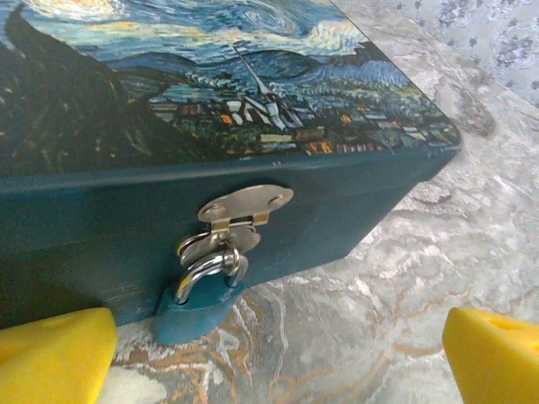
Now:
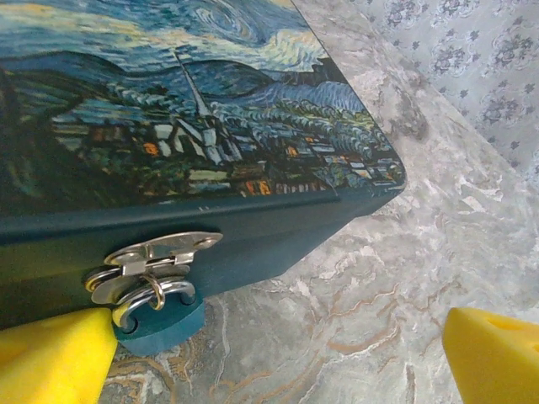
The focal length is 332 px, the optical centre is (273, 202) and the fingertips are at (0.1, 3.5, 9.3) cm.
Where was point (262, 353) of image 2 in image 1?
[322, 351]
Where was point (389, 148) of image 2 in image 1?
[440, 114]
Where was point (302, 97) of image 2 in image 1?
[349, 75]
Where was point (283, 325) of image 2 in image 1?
[343, 324]
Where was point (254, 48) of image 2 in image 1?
[299, 38]
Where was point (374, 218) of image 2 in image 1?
[438, 217]
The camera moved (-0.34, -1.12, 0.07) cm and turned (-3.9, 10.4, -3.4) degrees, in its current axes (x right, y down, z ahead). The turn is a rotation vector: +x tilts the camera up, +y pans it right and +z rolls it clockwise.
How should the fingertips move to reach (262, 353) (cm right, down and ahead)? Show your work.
Same point in image 1: (322, 351)
Lens distortion: small
Without the rotation = (322, 351) rotated by (3.9, -10.4, 3.4) degrees = (253, 324)
Shift in y = 324 - 353 = -29 px
Pixels from centre = 324 - 202 = 122 px
Depth = (focal length * move down - pixels from centre * move ahead) / shift = (332 * (-1.12) - 122 * 0.07) / (-29) = (-371.84 - 8.54) / (-29) = -380.38 / (-29) = 13.1 cm
Right of the camera = (x - centre x) * depth / focal length = (262 - 273) * 13.1 / 332 = -0.4 cm
Down from the camera = (y - centre y) * depth / focal length = (353 - 202) * 13.1 / 332 = 6.0 cm
From the fingertips = (right, down, depth) - fingertips = (-0.4, 6.0, 13.1) - (0.1, 3.5, 9.3) = (-0.5, 2.5, 3.8) cm
Between the fingers? no
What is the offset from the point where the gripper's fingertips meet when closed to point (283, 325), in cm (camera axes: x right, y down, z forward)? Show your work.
Same point in image 1: (343, 324)
Lens distortion: small
Without the rotation = (343, 324) rotated by (3.9, -10.4, 3.4) degrees = (275, 299)
Shift in y = 299 - 325 = -26 px
Pixels from centre = 299 - 202 = 97 px
Depth = (focal length * move down - pixels from centre * move ahead) / shift = (332 * (-1.12) - 97 * 0.07) / (-26) = (-371.84 - 6.79) / (-26) = -378.63 / (-26) = 14.6 cm
Right of the camera = (x - centre x) * depth / focal length = (283 - 273) * 14.6 / 332 = 0.4 cm
Down from the camera = (y - centre y) * depth / focal length = (325 - 202) * 14.6 / 332 = 5.4 cm
From the fingertips = (right, down, depth) - fingertips = (0.4, 5.4, 14.6) - (0.1, 3.5, 9.3) = (0.3, 1.9, 5.3) cm
Between the fingers? no
